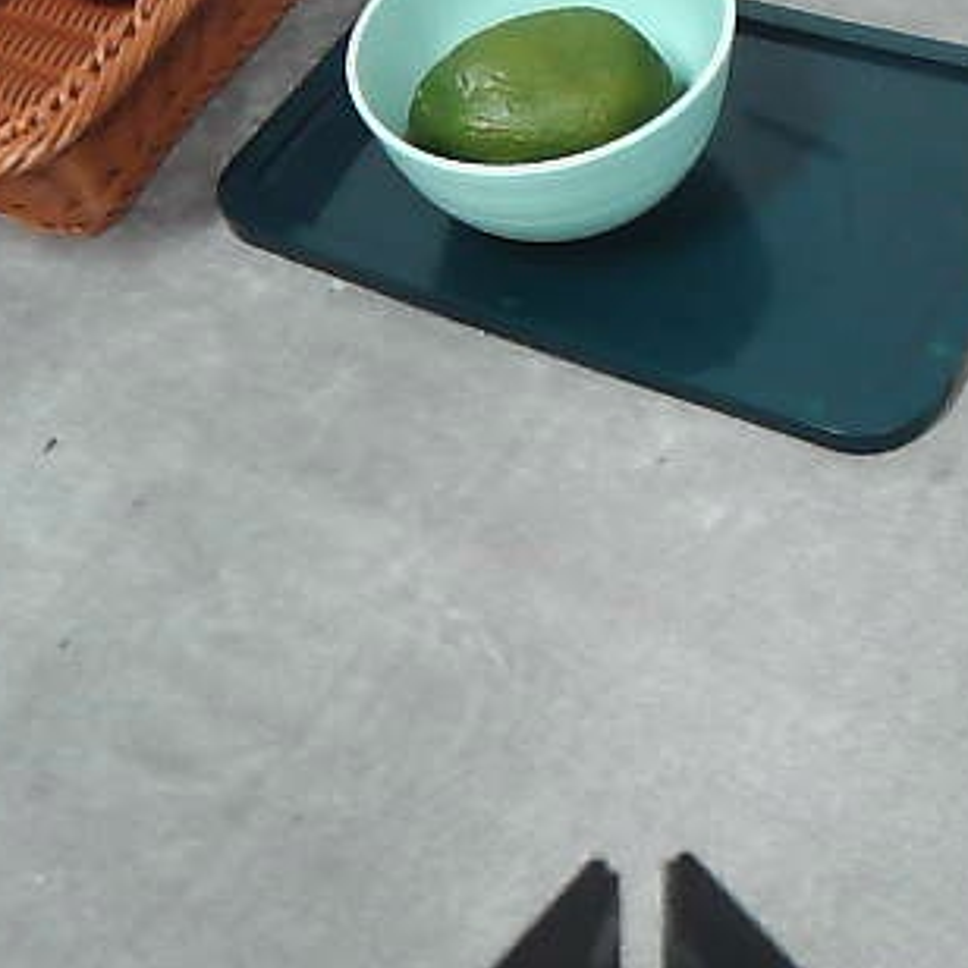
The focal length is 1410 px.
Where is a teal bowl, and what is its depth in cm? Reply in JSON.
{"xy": [573, 199], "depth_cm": 41.6}
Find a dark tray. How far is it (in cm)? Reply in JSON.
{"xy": [862, 227], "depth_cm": 44.4}
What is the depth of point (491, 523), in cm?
41.0
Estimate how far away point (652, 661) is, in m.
0.379
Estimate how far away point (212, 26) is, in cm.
50.1
